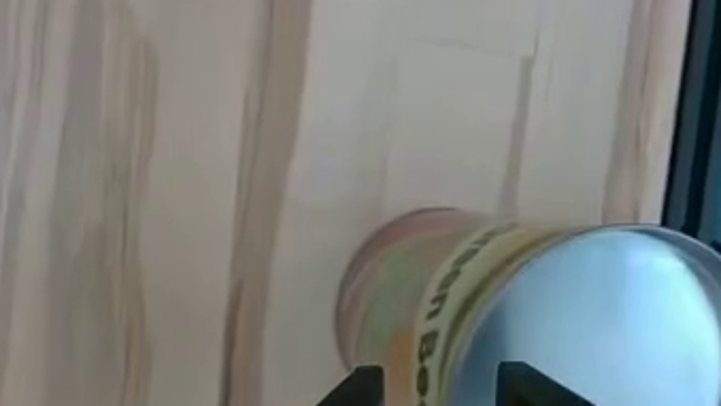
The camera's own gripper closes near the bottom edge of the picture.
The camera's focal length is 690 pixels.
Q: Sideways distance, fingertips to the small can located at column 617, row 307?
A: 3.6 cm to the right, approximately.
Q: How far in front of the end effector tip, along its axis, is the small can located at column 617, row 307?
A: Around 2.6 cm forward.
